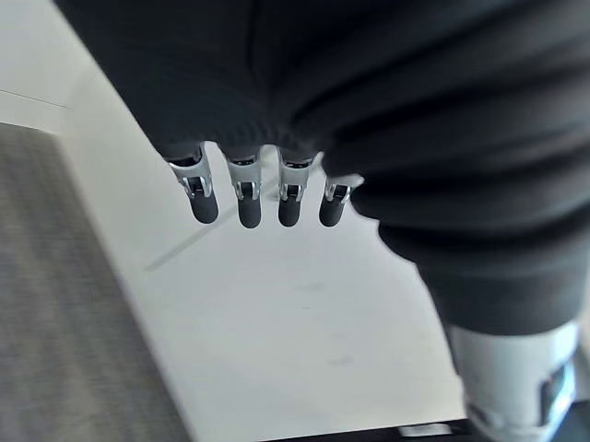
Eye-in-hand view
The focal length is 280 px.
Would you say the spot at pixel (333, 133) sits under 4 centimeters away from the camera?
nope
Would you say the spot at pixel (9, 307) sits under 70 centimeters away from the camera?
yep
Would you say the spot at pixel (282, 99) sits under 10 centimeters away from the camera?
yep
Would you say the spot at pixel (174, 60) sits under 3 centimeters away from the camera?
nope
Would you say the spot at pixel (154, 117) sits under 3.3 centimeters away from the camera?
nope
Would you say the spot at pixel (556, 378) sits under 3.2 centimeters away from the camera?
nope
